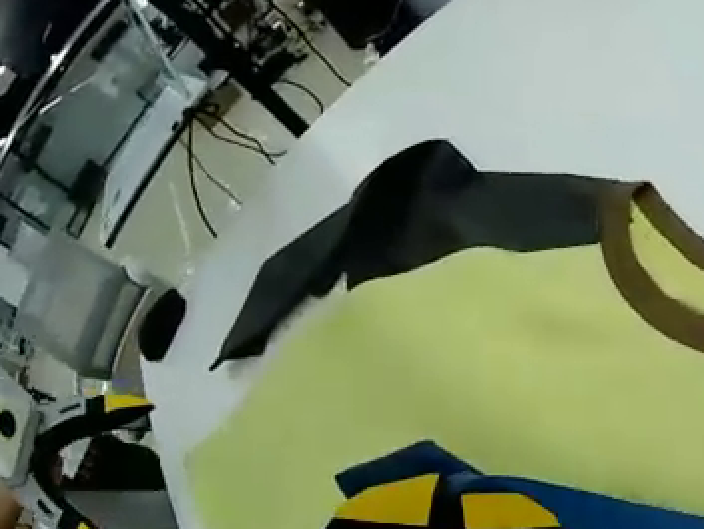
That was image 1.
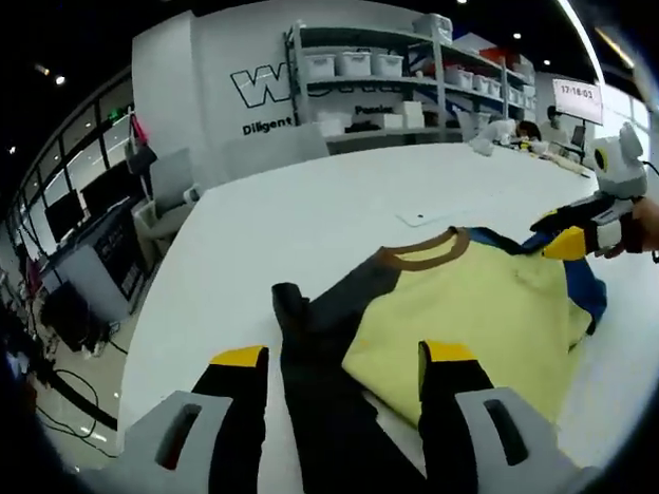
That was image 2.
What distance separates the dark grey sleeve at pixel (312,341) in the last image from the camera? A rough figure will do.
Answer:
From where the picture was taken, the dark grey sleeve at pixel (312,341) in the last image is about 17 cm away.
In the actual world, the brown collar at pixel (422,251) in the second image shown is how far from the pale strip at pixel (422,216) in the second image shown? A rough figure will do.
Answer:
Between the brown collar at pixel (422,251) in the second image shown and the pale strip at pixel (422,216) in the second image shown, the distance is 10 cm.
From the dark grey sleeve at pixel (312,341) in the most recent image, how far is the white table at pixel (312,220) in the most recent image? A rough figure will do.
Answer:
The distance separating the dark grey sleeve at pixel (312,341) in the most recent image and the white table at pixel (312,220) in the most recent image is roughly 26 cm.
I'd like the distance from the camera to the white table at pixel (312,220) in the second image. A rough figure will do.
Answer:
The z-distance from the camera to the white table at pixel (312,220) in the second image is 40 cm.
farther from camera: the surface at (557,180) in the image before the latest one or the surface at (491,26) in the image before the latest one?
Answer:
Between the surface at (557,180) in the image before the latest one and the surface at (491,26) in the image before the latest one, the more distant from the lens is the surface at (491,26) in the image before the latest one.
